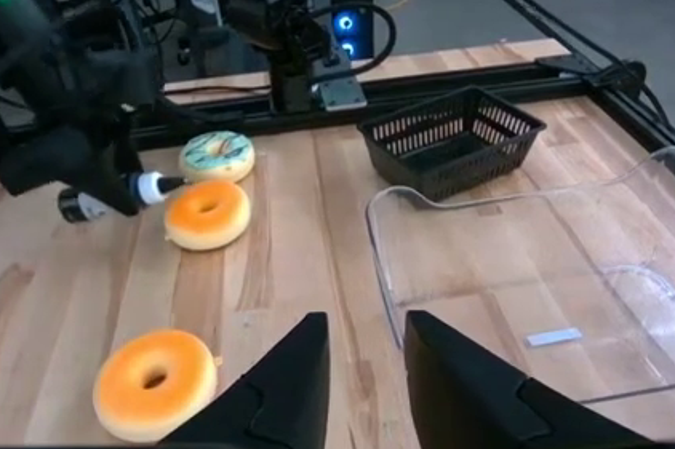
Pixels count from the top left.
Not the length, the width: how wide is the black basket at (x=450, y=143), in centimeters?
roughly 16.3 centimeters
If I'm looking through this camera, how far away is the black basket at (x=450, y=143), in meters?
Roughly 0.581 meters.
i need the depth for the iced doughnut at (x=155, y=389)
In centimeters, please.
About 34.4 centimeters from the camera.
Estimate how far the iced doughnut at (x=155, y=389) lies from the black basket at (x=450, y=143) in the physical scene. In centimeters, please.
Best guess: 40.4 centimeters.
